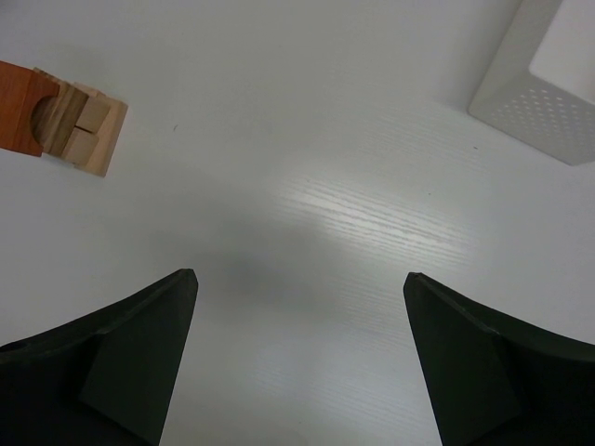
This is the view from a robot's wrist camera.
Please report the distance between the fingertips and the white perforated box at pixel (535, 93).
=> Roughly 0.246 metres.
